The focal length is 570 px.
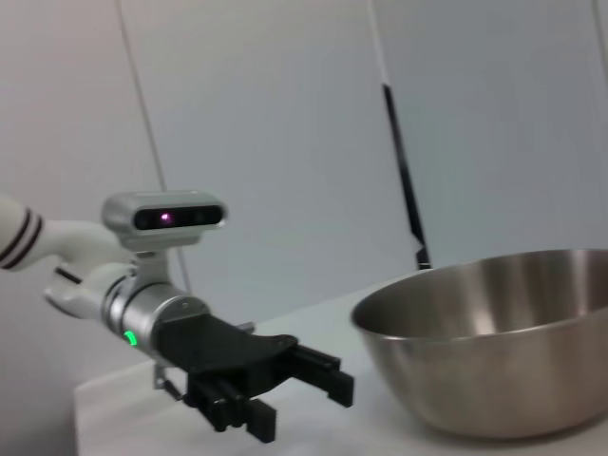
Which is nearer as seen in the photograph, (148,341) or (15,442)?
(148,341)

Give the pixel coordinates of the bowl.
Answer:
[494,332]

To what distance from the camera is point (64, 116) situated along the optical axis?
0.812m

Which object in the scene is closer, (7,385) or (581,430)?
(581,430)

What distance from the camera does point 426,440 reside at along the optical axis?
0.420 metres

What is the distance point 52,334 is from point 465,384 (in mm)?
635

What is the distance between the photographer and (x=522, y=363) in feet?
1.156

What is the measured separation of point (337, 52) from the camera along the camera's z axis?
37.89 inches

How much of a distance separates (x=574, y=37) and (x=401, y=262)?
0.482 meters

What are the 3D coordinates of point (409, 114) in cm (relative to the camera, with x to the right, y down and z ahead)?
(16.5, -19.1, 95.5)

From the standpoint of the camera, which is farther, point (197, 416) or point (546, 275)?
point (197, 416)

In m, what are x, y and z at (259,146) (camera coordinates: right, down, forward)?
(-0.081, -0.132, 0.916)

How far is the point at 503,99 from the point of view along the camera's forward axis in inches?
30.08

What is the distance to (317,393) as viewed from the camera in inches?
22.14

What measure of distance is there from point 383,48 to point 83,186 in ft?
1.729

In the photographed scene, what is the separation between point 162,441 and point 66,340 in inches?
13.66

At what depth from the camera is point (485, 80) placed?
78.3 cm

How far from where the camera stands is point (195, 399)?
37.1cm
